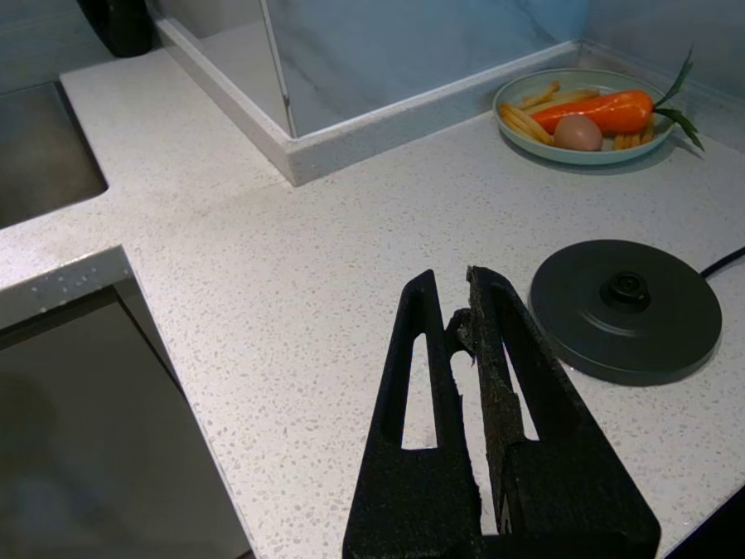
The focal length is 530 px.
the black base disc breadth	13.3 cm
distance from the black base disc to the white speckled counter	27.5 cm
the black base disc distance from viewpoint	37.5 cm
the white speckled counter depth value	45.3 cm
